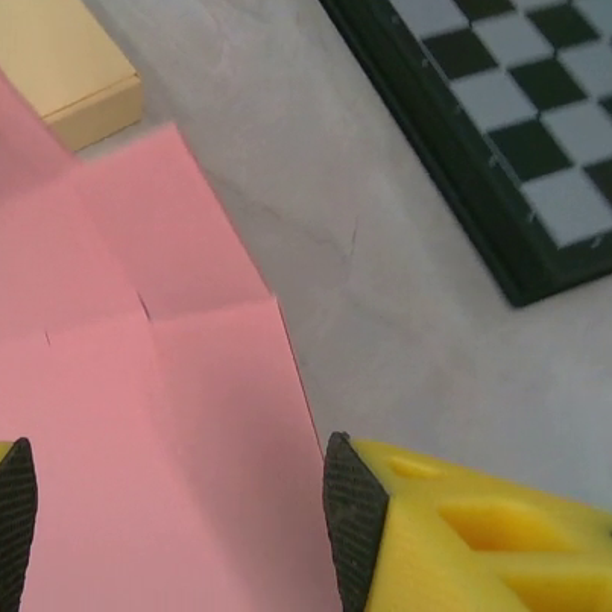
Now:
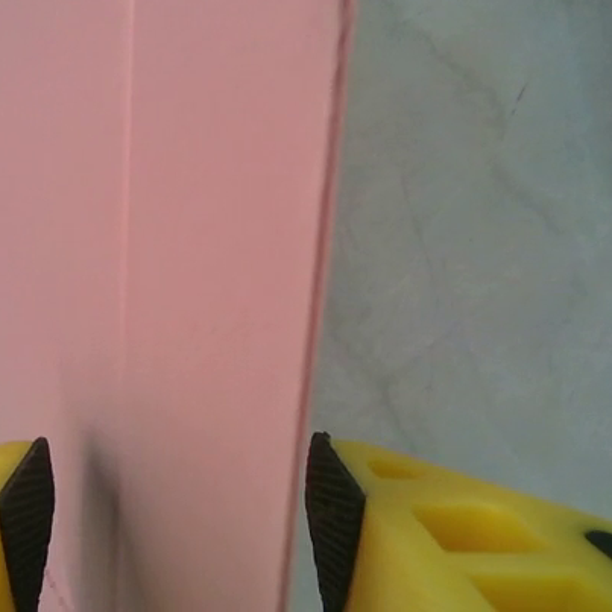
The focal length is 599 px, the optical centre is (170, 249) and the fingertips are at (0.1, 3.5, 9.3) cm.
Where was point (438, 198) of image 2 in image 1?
[312, 333]
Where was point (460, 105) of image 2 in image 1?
[311, 257]
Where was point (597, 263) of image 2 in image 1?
[449, 356]
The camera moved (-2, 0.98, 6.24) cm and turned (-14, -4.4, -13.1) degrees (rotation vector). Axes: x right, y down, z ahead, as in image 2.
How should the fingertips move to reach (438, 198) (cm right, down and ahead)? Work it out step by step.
In image 1: (312, 333)
Lens distortion: small
With the camera's turn undone = (312, 333) rotated by (14, 4.4, 13.1) degrees = (353, 223)
Parallax in x = 353 − 438 = -85 px
Pixels from centre = 353 − 170 = 183 px
Depth = (focal length × move right − pixels from centre × move ahead) / parallax = (599 × (-2) − 183 × 6.24) / (-85) = (-1198 − 1141.92) / (-85) = -2339.92 / (-85) = 27.5 cm
Right of the camera = (x − centre x) × depth / focal length = (438 − 170) × 27.5 / 599 = 12.3 cm
Down from the camera = (y − centre y) × depth / focal length = (198 − 249) × 27.5 / 599 = -2.3 cm
From the fingertips = (right, down, depth) − fingertips = (12.3, -2.3, 27.5) − (0.1, 3.5, 9.3) = (12.2, -5.8, 18.2) cm
Between the fingers? no
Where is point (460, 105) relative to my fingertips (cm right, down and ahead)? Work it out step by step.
In image 1: (311, 257)
Lens distortion: small
With the camera's turn undone = (311, 257) rotated by (14, 4.4, 13.1) degrees = (375, 147)
Parallax in x = 375 − 460 = -85 px
Pixels from centre = 375 − 170 = 205 px
Depth = (focal length × move right − pixels from centre × move ahead) / parallax = (599 × (-2) − 205 × 6.24) / (-85) = (-1198 − 1279.2) / (-85) = -2477.2 / (-85) = 29.1 cm
Right of the camera ≈ 14.3 cm
Down from the camera ≈ -7.1 cm
From the fingertips = (right, down, depth) − fingertips = (14.3, -7.1, 29.1) − (0.1, 3.5, 9.3) = (14.2, -10.6, 19.8) cm
Between the fingers? no
